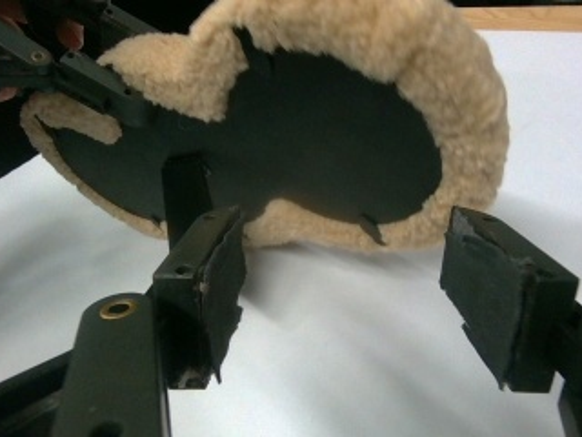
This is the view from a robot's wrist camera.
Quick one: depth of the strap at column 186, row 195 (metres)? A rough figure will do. Depth: 0.21m.
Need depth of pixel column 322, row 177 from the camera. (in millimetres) 190mm or so.
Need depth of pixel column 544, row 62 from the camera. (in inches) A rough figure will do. 12in from the camera.
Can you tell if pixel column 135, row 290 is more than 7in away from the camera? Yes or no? Yes
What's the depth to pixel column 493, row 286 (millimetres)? Maybe 79mm.
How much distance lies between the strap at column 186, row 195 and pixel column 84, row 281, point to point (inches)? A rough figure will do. My estimate is 6in.
